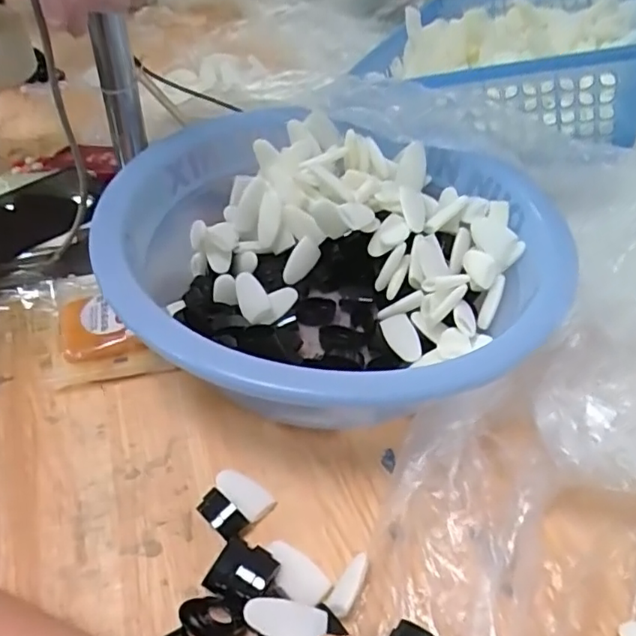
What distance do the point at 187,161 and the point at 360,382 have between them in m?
0.287

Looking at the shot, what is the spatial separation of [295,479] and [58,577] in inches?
6.08

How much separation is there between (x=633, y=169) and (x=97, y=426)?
46.8 cm

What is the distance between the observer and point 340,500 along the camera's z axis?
1.263 feet

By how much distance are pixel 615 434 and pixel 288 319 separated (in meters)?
0.261

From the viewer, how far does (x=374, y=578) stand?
33.8 centimetres

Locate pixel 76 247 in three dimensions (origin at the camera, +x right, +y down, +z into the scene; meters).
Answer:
(-0.212, -0.061, 0.516)

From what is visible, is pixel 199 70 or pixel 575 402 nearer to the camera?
pixel 575 402

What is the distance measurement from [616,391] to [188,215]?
380mm

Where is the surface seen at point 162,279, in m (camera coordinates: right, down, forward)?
(-0.142, -0.035, 0.533)

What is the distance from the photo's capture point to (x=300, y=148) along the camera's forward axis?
543 mm

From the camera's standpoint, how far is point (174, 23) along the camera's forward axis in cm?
112.9

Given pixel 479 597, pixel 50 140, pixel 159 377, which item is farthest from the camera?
pixel 50 140

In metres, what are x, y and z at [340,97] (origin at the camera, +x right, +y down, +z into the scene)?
(0.020, -0.201, 0.534)

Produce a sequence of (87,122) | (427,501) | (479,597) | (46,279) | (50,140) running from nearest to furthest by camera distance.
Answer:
(479,597), (427,501), (46,279), (50,140), (87,122)

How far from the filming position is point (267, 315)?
0.465 m

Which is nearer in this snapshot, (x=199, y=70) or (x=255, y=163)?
(x=255, y=163)

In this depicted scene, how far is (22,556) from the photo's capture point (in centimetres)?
35.5

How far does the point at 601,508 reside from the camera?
14.92 inches

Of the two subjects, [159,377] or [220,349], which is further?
[159,377]

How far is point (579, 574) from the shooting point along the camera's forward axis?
33.9cm

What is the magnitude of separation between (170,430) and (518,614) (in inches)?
10.05

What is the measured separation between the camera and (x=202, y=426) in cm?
41.9
